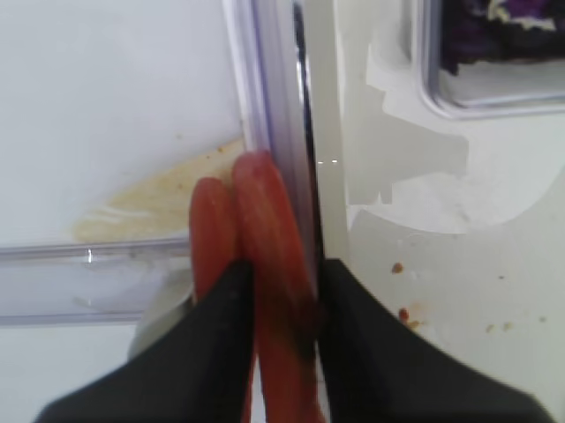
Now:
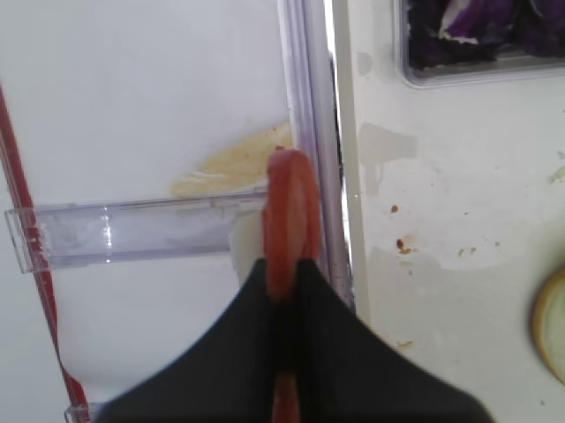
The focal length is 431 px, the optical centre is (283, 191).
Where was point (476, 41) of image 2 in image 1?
[552, 26]
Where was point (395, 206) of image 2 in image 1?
[398, 265]
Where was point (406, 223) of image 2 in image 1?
[414, 288]
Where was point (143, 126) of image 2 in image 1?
[23, 141]
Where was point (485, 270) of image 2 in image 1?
[522, 353]
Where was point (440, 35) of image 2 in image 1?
[491, 14]
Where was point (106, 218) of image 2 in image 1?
out of view
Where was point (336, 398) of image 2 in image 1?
on the gripper
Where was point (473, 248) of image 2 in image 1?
[507, 324]
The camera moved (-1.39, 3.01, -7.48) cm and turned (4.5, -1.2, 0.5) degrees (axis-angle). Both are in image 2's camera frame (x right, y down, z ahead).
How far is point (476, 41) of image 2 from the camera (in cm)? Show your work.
In image 1: (552, 26)
Lens distortion: small
Corrected for the turn = (552, 26) rotated by (-4.5, 1.2, -0.5) degrees = (556, 60)
Disparity in x = 556 - 476 = 80 px
Pixels from centre = 556 - 283 = 273 px
Depth = (focal length × move right - pixels from centre × move ahead) / disparity = (431 × (-1.39) - 273 × (-7.48)) / 80 = (-599.09 - (-2042.04)) / 80 = 1442.95 / 80 = 18.0 cm
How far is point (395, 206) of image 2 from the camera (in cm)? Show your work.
In image 1: (398, 265)
Lens distortion: small
Corrected for the turn = (398, 265) rotated by (-4.5, 1.2, -0.5) degrees = (411, 300)
Disparity in y = 300 - 206 = 94 px
Pixels from centre = 300 - 191 = 109 px
Depth = (focal length × move down - pixels from centre × move ahead) / disparity = (431 × 3.01 - 109 × (-7.48)) / 94 = (1297.31 - (-815.32)) / 94 = 2112.63 / 94 = 22.5 cm
